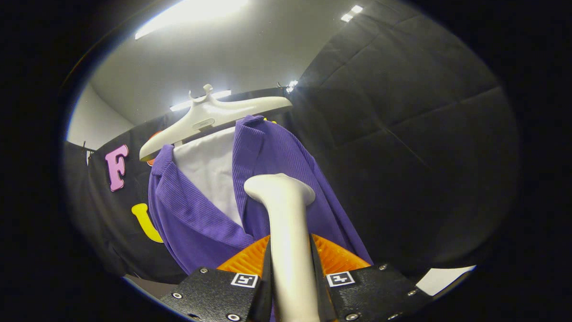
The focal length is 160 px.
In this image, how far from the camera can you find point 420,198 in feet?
1.316

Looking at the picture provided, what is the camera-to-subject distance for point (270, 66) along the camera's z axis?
7.670 ft

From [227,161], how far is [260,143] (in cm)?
7.1

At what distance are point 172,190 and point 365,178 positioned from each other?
71.4 centimetres

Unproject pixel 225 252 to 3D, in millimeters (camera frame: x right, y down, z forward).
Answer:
(-102, 169, 200)

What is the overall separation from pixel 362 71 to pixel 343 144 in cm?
42.8

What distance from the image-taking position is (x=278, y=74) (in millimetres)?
2697

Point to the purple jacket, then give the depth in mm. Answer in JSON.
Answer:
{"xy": [191, 219], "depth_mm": 196}

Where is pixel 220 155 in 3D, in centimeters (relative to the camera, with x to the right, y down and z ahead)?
(-11.7, -1.1, 26.2)

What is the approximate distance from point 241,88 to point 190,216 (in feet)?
10.694

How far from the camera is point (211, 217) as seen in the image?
20.7 cm

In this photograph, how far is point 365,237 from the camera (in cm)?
70.2

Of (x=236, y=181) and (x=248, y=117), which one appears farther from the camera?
(x=248, y=117)

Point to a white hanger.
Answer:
(210,116)

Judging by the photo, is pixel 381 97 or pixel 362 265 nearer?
pixel 362 265

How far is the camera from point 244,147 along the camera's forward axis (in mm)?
243

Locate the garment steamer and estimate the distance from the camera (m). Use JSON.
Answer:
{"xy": [287, 228], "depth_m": 0.115}

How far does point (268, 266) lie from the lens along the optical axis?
79 mm

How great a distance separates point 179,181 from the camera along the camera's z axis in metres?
0.220

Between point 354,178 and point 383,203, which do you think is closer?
point 383,203
